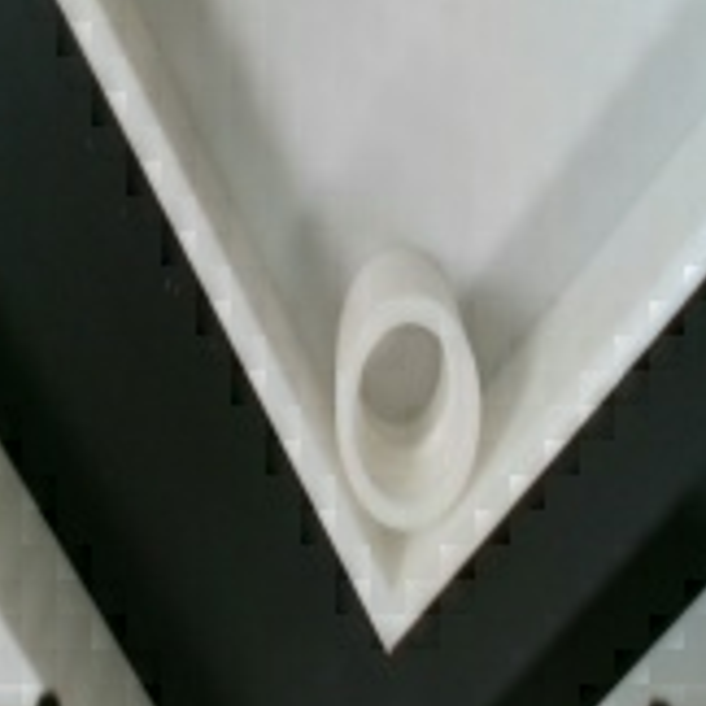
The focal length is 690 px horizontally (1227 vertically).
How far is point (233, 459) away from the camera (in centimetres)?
18.9

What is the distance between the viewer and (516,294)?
18.1 cm

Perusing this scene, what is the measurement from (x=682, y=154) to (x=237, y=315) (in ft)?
0.362

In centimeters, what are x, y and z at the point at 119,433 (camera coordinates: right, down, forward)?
(-6.5, 1.3, 18.7)

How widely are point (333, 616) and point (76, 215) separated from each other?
94mm

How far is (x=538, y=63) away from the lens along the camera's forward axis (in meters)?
0.172

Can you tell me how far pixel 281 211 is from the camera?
0.176 metres

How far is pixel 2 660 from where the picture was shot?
172 mm

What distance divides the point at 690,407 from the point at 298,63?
115 mm

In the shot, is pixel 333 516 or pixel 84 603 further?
pixel 84 603

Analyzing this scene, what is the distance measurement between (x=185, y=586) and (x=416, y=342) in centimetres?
7.7

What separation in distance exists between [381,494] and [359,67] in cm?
5.9

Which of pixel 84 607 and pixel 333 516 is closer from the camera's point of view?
pixel 333 516

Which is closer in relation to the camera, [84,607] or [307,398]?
[307,398]

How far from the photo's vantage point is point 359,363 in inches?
6.16

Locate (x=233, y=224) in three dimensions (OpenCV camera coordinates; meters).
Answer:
(-0.030, -0.018, 0.169)

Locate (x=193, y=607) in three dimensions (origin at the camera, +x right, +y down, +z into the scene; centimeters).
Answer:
(-4.6, 4.2, 19.6)

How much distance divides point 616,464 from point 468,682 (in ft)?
0.177

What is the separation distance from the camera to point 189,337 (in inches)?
7.17

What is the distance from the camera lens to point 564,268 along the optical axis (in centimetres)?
18.0

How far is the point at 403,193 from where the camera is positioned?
0.176 meters
